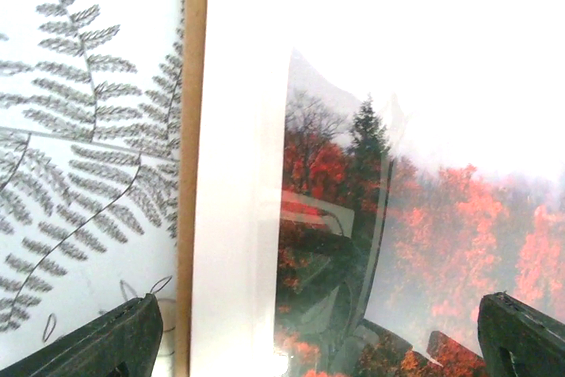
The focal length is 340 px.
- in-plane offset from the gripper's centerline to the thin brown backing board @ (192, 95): 0.036 meters to the left, 0.054 meters up
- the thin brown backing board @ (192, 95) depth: 0.098 meters
